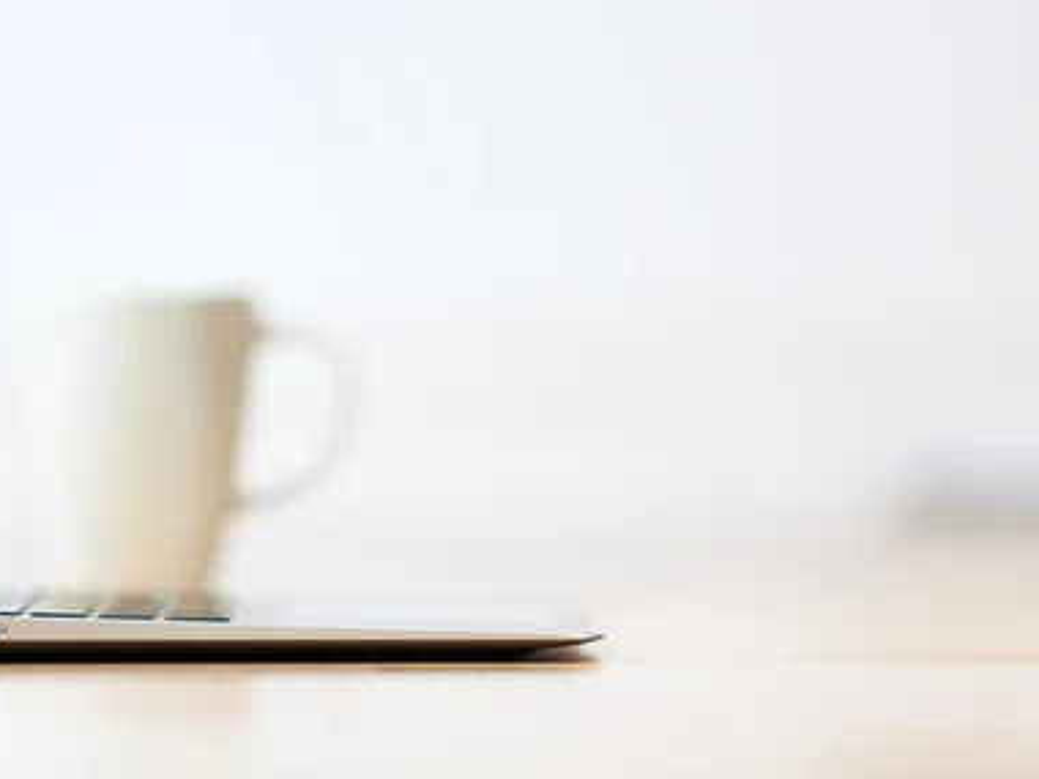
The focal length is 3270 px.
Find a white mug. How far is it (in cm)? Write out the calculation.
Position in the image: (154, 438)
Opposite edges: (61, 583), (241, 299)
Size in pixels = √((241 - 61)² + (583 - 299)²) = 336 px
Actual size ≈ 10.1 cm
Distance from the camera = focal length · actual size / size in pixels = 3270 · 10.1 / 336 = 98.3 cm
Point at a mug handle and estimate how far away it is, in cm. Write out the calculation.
Position in the image: (334, 430)
Opposite edges: (291, 498), (329, 343)
Size in pixels = √((329 - 291)² + (498 - 343)²) = 160 px
Actual size ≈ 5.0 cm
Distance from the camera = focal length · actual size / size in pixels = 3270 · 5.0 / 160 = 102.2 cm
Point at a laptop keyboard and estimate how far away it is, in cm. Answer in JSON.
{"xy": [58, 605], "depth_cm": 92.4}
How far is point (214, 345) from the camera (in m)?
0.987
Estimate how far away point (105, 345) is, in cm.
98.4
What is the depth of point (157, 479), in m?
0.982
